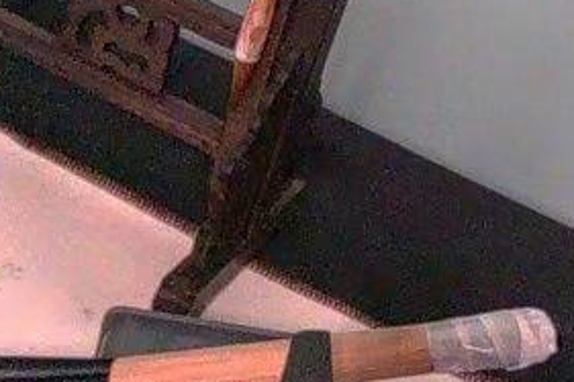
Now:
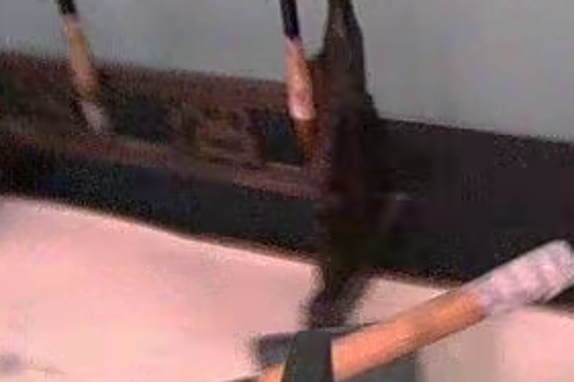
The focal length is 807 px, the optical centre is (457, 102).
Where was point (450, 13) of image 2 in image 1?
[403, 4]
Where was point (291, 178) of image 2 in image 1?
[190, 122]
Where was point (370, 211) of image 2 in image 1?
[271, 190]
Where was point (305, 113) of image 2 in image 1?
[249, 55]
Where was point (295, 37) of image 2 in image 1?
out of view
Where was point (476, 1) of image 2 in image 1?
[437, 2]
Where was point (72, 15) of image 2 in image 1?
out of view
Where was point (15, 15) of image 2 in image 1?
out of view
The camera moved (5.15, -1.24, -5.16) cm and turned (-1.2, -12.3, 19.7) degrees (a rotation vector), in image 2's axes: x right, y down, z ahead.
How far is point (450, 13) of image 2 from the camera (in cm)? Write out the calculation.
Same point in image 1: (403, 4)
Lens distortion: small
Without the rotation = (403, 4) rotated by (1.2, 12.3, -19.7) degrees = (541, -19)
Parallax in x = 541 - 450 = 91 px
Pixels from centre = 541 - 457 = 84 px
Depth = (focal length * move right - pixels from centre * move ahead) / parallax = (807 * 5.15 - 84 * (-5.16)) / 91 = (4156.05 - (-433.44)) / 91 = 4589.49 / 91 = 50.4 cm
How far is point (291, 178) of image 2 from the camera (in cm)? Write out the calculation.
Same point in image 1: (190, 122)
Lens distortion: small
Without the rotation = (190, 122) rotated by (1.2, 12.3, -19.7) degrees = (387, 161)
Parallax in x = 387 - 291 = 96 px
Pixels from centre = 387 - 457 = -70 px
Depth = (focal length * move right - pixels from centre * move ahead) / parallax = (807 * 5.15 - (-70) * (-5.16)) / 96 = (4156.05 - 361.2) / 96 = 3794.85 / 96 = 39.5 cm
